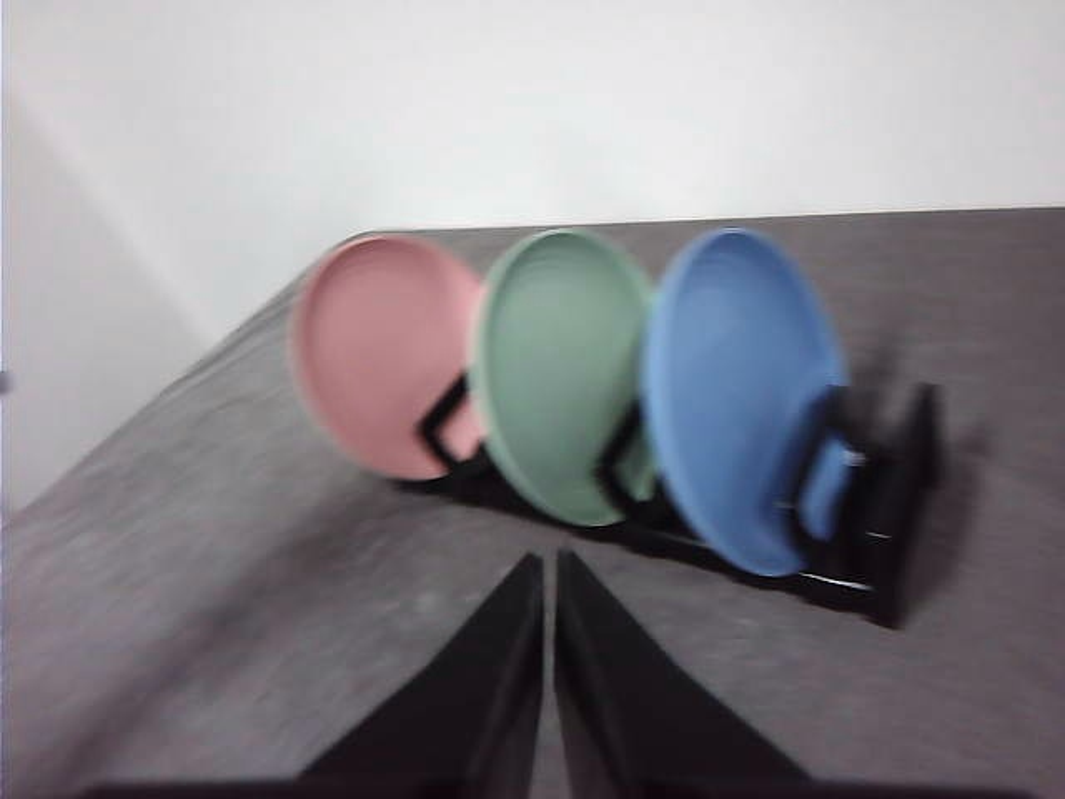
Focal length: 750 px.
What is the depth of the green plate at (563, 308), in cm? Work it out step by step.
Real size ≈ 18.6 cm
Edges: (535, 505), (573, 230)
Apparent size = √((573 − 535)² + (505 − 230)²) = 278 px
Depth = focal length × real size ÷ apparent size = 750 × 18.6 ÷ 278 = 50.2 cm
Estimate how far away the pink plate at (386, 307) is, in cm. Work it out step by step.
Real size ≈ 18.6 cm
Edges: (355, 459), (400, 237)
Apparent size = √((400 − 355)² + (459 − 237)²) = 227 px
Depth = focal length × real size ÷ apparent size = 750 × 18.6 ÷ 227 = 61.5 cm
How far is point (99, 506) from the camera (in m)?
0.774
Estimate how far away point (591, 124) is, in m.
0.813
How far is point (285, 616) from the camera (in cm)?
57.2
